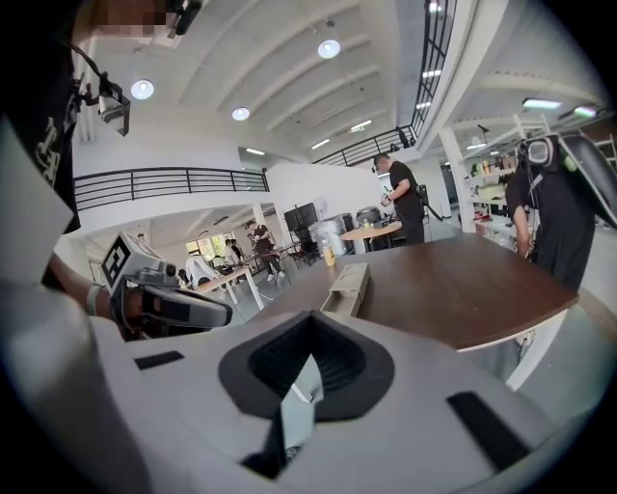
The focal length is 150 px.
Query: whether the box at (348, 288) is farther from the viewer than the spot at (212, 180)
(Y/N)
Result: N
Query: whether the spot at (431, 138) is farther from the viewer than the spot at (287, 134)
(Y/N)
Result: N
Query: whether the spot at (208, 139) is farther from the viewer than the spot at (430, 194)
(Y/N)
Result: N
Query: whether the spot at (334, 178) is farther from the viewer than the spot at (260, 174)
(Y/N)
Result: N
